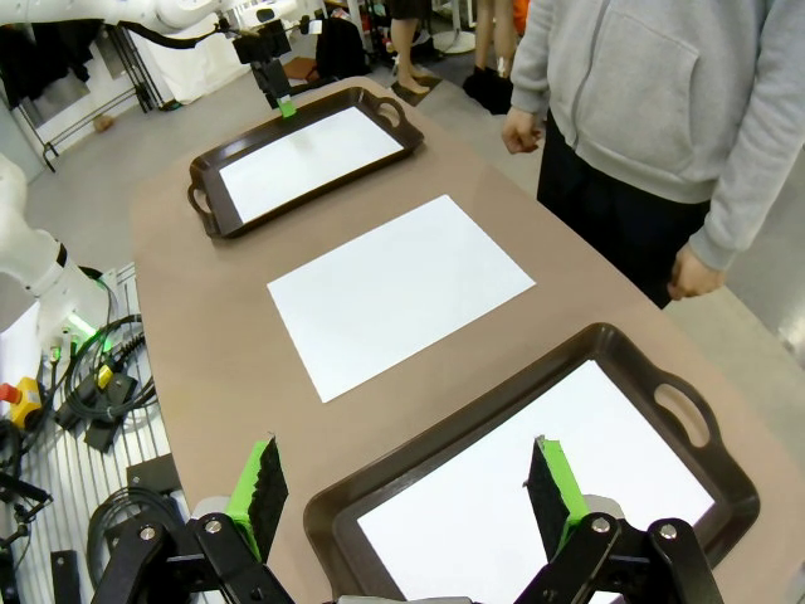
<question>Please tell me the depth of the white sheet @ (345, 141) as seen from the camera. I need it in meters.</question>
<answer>0.786 m</answer>
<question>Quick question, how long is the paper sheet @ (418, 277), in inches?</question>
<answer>11.5 in</answer>
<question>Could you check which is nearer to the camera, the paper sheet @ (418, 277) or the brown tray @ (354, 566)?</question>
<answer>the brown tray</answer>
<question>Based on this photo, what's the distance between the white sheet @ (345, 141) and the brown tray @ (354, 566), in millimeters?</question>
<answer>689 mm</answer>
